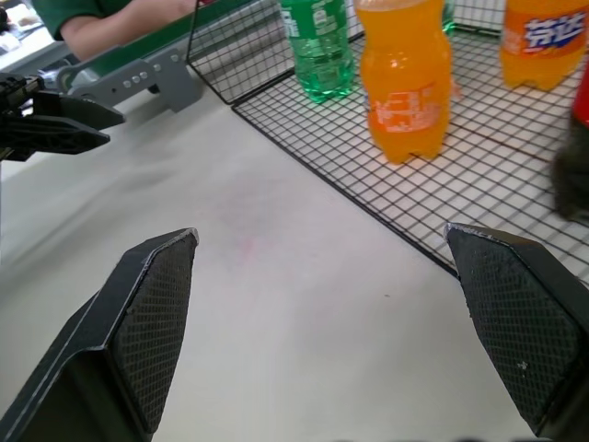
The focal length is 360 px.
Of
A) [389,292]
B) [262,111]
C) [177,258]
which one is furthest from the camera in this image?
[262,111]

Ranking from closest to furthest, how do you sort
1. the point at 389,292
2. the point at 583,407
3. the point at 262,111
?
1. the point at 583,407
2. the point at 389,292
3. the point at 262,111

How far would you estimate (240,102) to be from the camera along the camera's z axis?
0.43 m

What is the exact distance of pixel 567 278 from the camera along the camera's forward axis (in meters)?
0.07

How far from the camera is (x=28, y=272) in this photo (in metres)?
0.33

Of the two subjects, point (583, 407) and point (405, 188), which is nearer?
point (583, 407)

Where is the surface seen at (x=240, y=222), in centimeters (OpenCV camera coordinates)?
(-3.7, 0.3, 28.9)

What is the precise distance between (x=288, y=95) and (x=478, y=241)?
1.167 ft

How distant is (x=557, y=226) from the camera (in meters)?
0.20

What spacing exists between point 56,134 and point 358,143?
25.0 centimetres

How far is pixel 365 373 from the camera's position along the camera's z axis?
0.599 feet

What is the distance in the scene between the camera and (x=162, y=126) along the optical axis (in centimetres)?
44.5

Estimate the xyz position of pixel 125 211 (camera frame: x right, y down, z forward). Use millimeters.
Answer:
(-155, -7, 346)

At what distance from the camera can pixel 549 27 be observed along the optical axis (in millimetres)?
259

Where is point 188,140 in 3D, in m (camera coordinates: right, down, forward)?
(-0.111, -0.087, 0.404)

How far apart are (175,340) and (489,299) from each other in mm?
71

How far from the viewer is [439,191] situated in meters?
0.25

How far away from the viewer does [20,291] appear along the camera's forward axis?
314 millimetres

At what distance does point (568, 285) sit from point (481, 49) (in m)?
0.37

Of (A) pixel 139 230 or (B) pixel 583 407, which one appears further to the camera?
(A) pixel 139 230

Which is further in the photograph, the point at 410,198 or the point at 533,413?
the point at 410,198

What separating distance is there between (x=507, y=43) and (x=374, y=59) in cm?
13.5

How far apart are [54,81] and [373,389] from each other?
1.685ft
